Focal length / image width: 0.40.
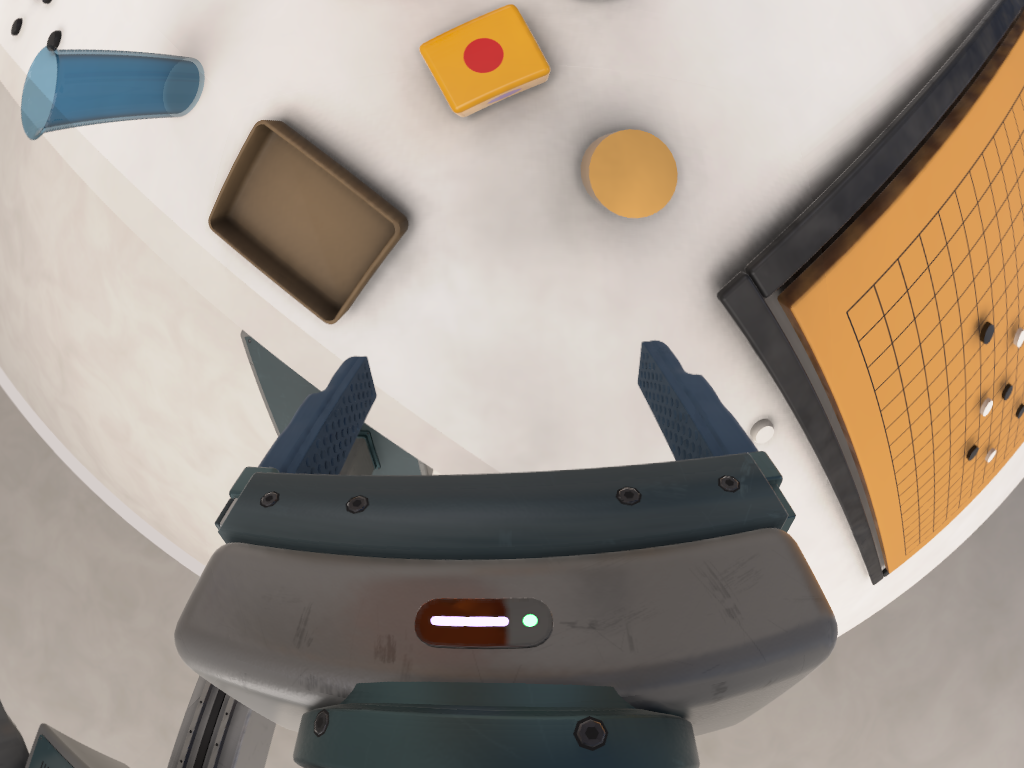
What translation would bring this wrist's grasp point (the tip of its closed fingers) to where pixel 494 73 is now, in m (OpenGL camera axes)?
(-0.006, 0.162, -0.012)

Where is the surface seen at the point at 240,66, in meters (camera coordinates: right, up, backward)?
(-0.193, 0.225, -0.180)

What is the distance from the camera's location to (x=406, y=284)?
0.272 metres

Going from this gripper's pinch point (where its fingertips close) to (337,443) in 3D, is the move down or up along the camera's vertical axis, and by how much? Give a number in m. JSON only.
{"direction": "down", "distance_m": 0.026}

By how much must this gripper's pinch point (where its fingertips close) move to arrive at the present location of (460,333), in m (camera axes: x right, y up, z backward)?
(-0.034, 0.030, -0.128)

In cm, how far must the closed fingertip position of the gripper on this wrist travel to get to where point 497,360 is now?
13.9

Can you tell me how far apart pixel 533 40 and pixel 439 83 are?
0.187 feet

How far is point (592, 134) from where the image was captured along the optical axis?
21.7 cm

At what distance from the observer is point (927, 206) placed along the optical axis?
176mm

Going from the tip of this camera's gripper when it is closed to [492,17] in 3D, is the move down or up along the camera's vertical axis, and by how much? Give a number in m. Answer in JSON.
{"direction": "up", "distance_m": 0.192}

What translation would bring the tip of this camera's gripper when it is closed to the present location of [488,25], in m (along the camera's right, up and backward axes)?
(-0.010, 0.187, 0.004)

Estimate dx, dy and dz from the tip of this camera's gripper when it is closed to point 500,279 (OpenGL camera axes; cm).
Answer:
(-0.5, 6.5, -10.6)

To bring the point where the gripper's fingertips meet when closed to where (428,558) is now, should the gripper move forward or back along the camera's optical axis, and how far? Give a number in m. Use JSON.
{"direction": "back", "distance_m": 0.101}

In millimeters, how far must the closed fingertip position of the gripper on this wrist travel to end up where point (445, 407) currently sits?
171

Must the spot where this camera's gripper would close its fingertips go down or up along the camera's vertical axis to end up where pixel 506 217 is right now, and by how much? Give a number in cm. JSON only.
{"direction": "up", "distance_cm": 10.1}

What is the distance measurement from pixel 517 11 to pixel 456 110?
6.9 cm

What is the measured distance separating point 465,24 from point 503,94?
48 mm

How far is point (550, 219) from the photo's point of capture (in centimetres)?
24.7

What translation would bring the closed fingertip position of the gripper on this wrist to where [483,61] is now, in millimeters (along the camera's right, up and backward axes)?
(-12, 168, -8)

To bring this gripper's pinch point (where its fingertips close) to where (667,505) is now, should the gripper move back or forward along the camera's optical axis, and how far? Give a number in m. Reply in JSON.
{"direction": "back", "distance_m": 0.097}
